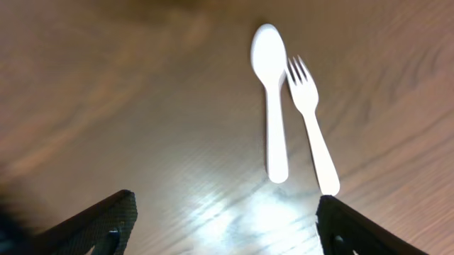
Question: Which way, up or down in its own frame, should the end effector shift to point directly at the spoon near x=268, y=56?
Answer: up

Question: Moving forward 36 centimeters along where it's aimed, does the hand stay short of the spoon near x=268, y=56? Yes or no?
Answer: no

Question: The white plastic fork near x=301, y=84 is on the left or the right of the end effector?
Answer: right

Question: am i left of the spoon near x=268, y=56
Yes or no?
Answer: yes

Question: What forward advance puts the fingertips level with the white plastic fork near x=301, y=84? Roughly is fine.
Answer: 0.16 meters

